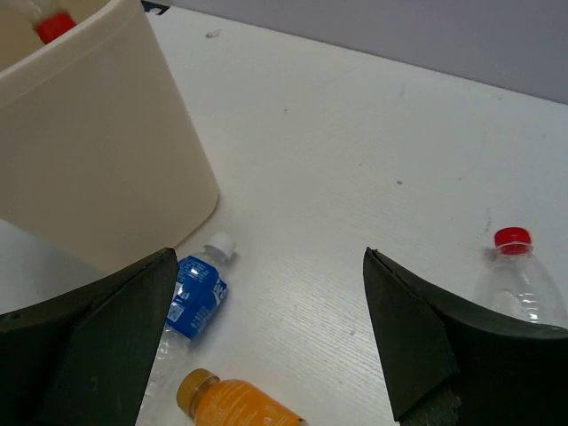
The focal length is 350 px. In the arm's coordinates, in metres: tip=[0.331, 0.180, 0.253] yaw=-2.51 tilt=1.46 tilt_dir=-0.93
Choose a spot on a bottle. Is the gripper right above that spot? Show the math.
Bottle: at (211, 401)
Where the gripper would land: (309, 362)
Error right in the picture: about -0.080 m
Error up in the picture: about -0.040 m
Picture right, in the arm's axes = (cos(yaw), sin(yaw)) = (cos(-2.51), sin(-2.51)) = (-0.807, -0.590)
Picture up, in the arm's axes = (-sin(yaw), cos(yaw)) = (0.590, -0.807)
Move = error right * picture right + error up * picture up = -0.080 * (-0.807, -0.590) + (-0.040) * (0.590, -0.807) = (0.041, 0.079) m
Target = tip + move = (0.331, 0.180) + (0.041, 0.079) = (0.372, 0.259) m
Length of the move = sqrt(0.041^2 + 0.079^2) = 0.089 m
Lined up (within 0.02 m)? 0.089 >= 0.02, so no
